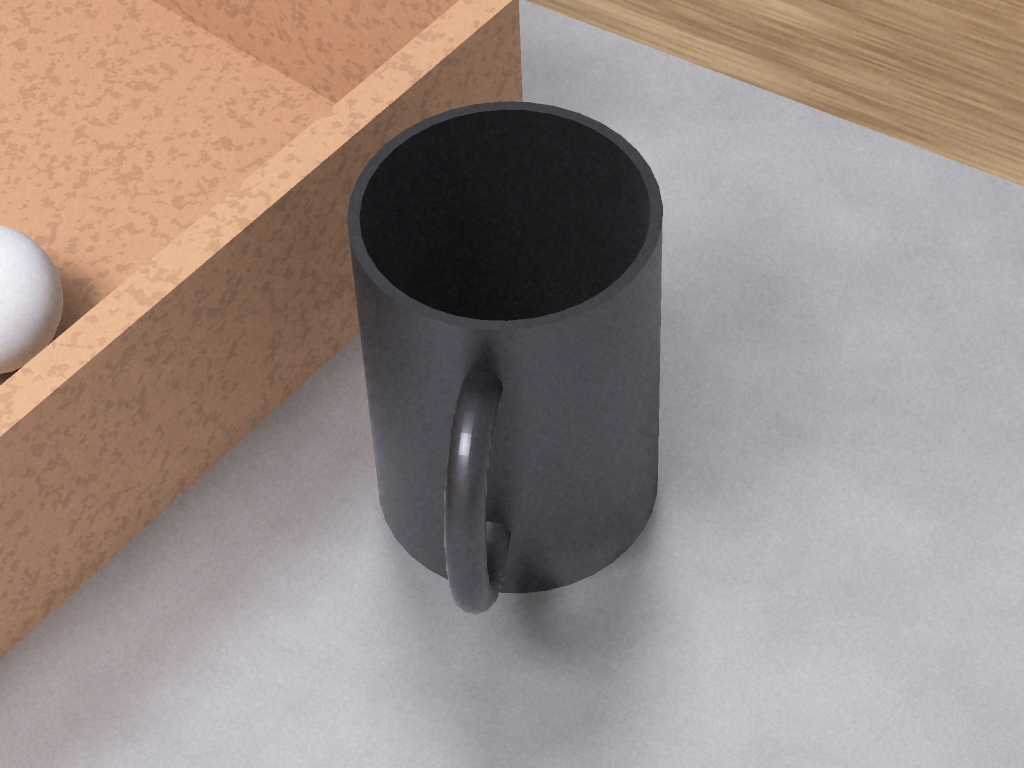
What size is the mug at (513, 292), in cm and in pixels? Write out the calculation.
Physical size: about 13.0 cm
Edges: (491, 102), (548, 589)
Apparent size = sqrt((548 - 491)^2 + (589 - 102)^2) = 490 px
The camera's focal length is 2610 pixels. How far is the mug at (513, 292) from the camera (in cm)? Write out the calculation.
Depth = focal length * physical size / apparent size = 2610 * 13.0 / 490 = 69.2 cm
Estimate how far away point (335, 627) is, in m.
0.690
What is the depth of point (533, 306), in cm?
71.8
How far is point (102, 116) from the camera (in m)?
0.814
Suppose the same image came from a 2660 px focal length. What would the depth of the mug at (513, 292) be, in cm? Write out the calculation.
Depth = focal length * physical size / apparent size = 2660 * 13.0 / 490 = 70.6 cm
